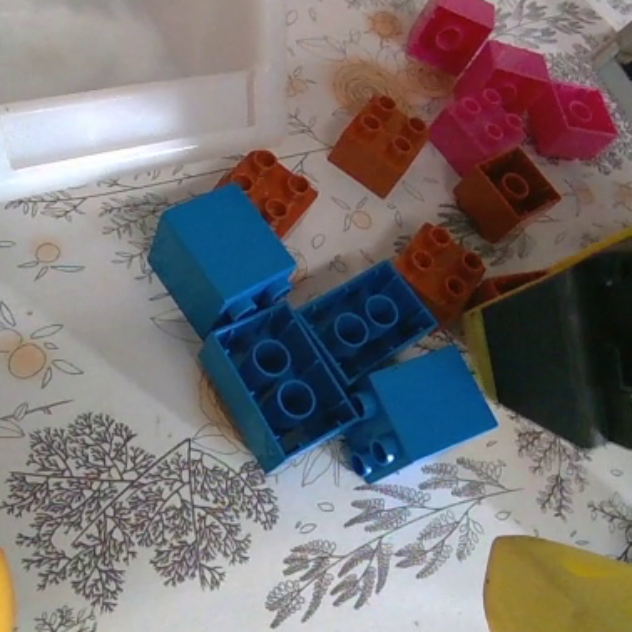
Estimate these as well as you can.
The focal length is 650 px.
Q: which way should the blue brick near (218, 256) move sideways to be horizontally centered in the image? one word please.
A: right
Q: Along the horizontal axis of the image, is the white bin near (91, 59) left or right of the brown-orange lego near (382, 142)?
A: left
Q: Should the gripper move to the right or to the left in order to line up with the long blue lego near (366, 320)?
A: right
Q: To place the brown-orange lego near (382, 142) at the long blue lego near (366, 320), would a person move it down or up in the picture?
A: down
Q: I need the image direction: is the white bin near (91, 59) up or down from the long blue lego near (366, 320) in this shot?
A: up
Q: Relative to the photo, should the brown-orange lego near (382, 142) be pushed down or up so it arrives at the blue brick near (218, 256)?
A: down
